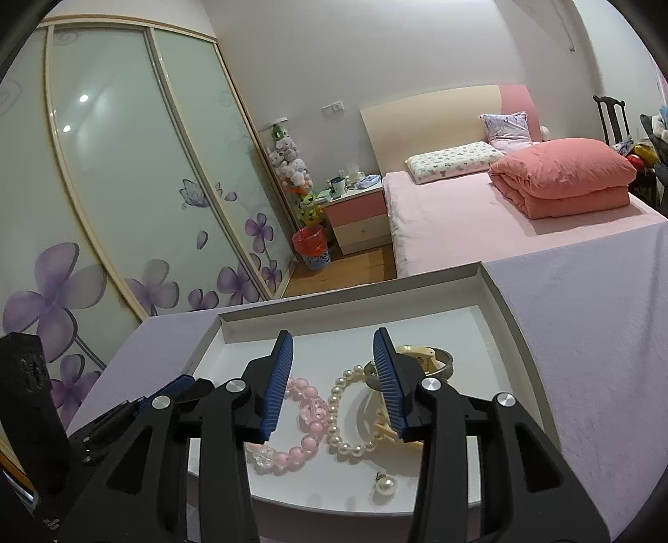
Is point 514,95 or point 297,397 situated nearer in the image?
point 297,397

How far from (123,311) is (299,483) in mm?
938

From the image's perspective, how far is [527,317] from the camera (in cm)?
18.5

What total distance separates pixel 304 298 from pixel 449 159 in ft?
5.197

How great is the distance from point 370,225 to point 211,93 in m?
1.574

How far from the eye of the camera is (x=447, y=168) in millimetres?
1402

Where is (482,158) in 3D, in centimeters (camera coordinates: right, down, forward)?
(93.0, -70.2, 131.1)

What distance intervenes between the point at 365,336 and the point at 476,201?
3.699ft

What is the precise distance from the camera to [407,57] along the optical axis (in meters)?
1.396

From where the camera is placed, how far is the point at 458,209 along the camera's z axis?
3.521 feet

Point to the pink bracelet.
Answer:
[309, 397]

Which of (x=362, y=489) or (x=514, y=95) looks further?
(x=514, y=95)

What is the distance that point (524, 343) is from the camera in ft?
0.452

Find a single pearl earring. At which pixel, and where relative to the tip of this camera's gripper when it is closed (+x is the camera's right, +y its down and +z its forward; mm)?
(385, 487), offset (32, 102, -10)

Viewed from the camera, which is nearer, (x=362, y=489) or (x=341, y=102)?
(x=362, y=489)

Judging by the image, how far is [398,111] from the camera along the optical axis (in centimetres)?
162.2

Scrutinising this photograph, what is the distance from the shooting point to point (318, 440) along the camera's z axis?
0.541 feet

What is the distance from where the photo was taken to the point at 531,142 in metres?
1.339

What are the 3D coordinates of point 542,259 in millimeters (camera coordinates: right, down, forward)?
(248, -14, 232)
